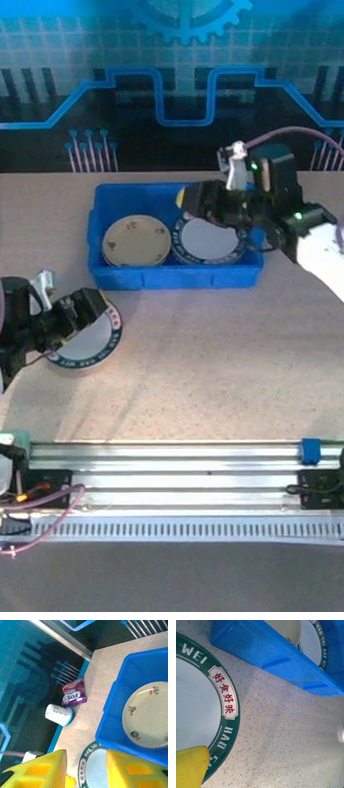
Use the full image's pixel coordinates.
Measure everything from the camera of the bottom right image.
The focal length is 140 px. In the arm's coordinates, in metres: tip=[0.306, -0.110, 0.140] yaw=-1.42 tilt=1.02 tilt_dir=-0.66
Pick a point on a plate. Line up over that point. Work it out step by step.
Plate: pixel (194, 707)
Where the gripper would land: (203, 740)
Error right in the image ≈ -0.014 m
Error up in the image ≈ 0.041 m
Image right, in the arm's axes = (cos(yaw), sin(yaw)) = (cos(-1.42), sin(-1.42)) = (0.150, -0.989)
Image up, in the arm's axes = (-sin(yaw), cos(yaw)) = (0.989, 0.150)
Move = error right × image right + error up × image up = -0.014 × (0.150, -0.989) + 0.041 × (0.989, 0.150) = (0.038, 0.020) m
New position = tip + move = (0.306, -0.110) + (0.038, 0.020) = (0.344, -0.090) m
Distance to move = √(0.038² + 0.020²) = 0.043 m
Lined up already (within 0.02 m)? 0.043 ≥ 0.02, so no
